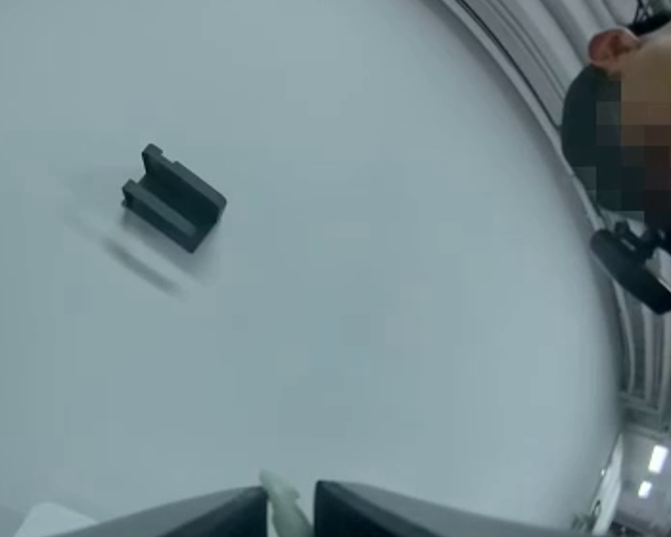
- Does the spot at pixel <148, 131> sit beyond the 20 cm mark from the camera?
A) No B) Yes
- B)
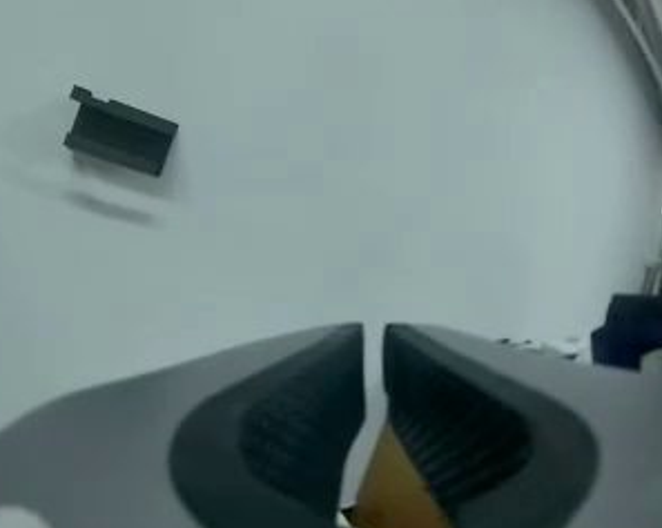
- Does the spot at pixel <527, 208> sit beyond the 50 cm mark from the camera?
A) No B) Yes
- B)
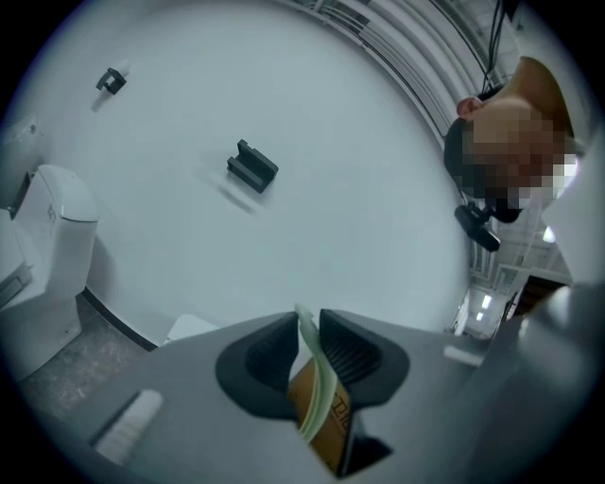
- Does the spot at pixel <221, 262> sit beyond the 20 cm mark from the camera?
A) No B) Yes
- B)
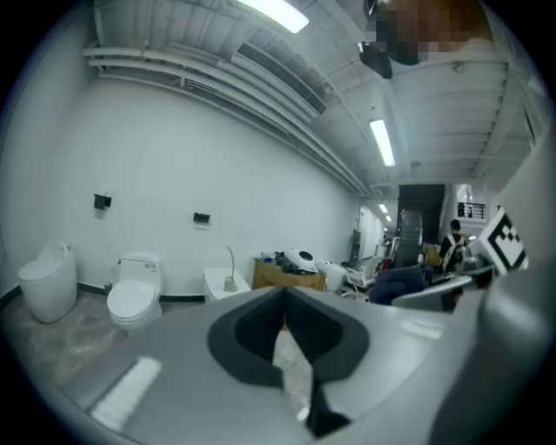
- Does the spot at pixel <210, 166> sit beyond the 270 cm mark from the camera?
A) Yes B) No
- B)
